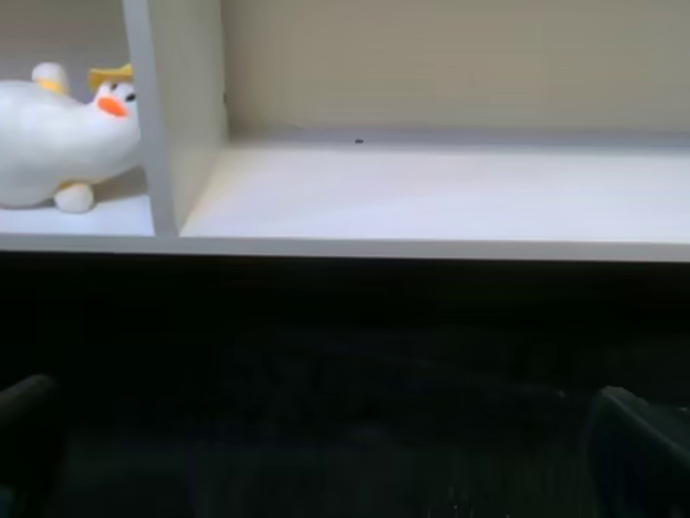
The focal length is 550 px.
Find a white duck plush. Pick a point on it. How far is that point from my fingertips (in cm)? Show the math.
Where the fingertips would meet: at (326, 390), depth ≈ 9.9 cm
White duck plush: at (47, 146), depth ≈ 30.0 cm
Ahead = object depth - fingertip depth = 30.0 - 9.9 = 20.1 cm
Right of the fingertips ≈ -15.3 cm
Down from the fingertips ≈ -7.2 cm
Straight-line distance = √(ahead² + right² + down²) = √(20.1² + (-15.3)² + (-7.2)²) = 26.3 cm
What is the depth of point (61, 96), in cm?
31.2
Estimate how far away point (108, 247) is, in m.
0.31
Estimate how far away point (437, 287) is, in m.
0.38
